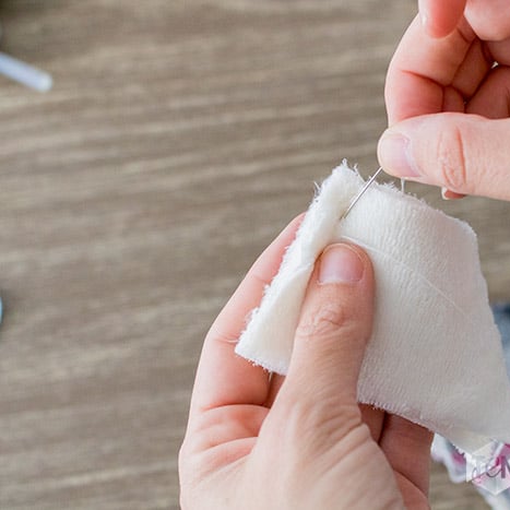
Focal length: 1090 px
est. distance the sewing needle near (360,192) to the folded white fabric near (408,316): 3.8 centimetres.
est. distance the point at (216,257) to the point at (240,182): 3.4 centimetres.
est. distance the point at (93,305) to the point at (45,430): 5.4 centimetres.
depth of the folded white fabric near (408,316): 31.0 centimetres.
shallower of the sewing needle near (360,192) and the point at (93,305): The sewing needle near (360,192).
